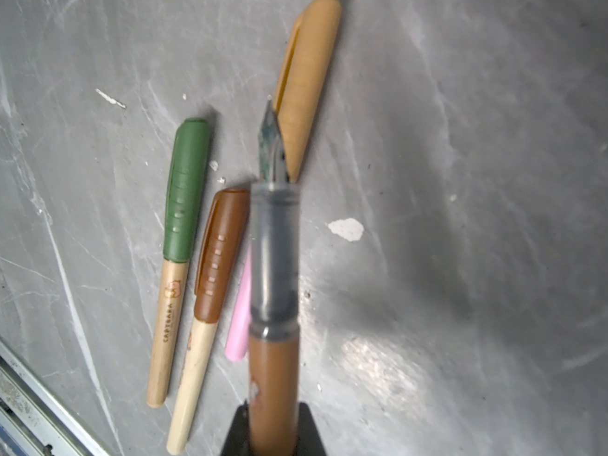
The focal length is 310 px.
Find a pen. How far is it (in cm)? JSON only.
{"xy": [195, 132], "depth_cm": 12.5}
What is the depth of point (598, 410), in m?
0.107
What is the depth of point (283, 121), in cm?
11.4
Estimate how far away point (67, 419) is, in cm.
20.1
